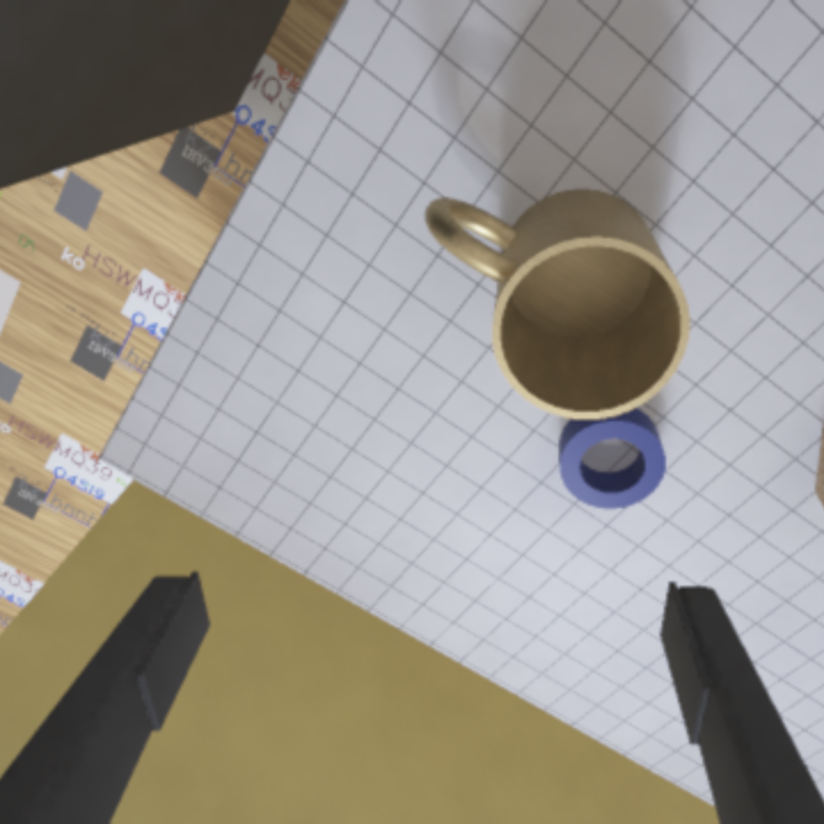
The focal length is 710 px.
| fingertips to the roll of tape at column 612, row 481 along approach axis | 20 centimetres |
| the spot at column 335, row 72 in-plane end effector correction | left by 5 centimetres; up by 8 centimetres |
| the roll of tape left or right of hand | right |
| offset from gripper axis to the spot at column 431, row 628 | left by 2 centimetres; down by 23 centimetres |
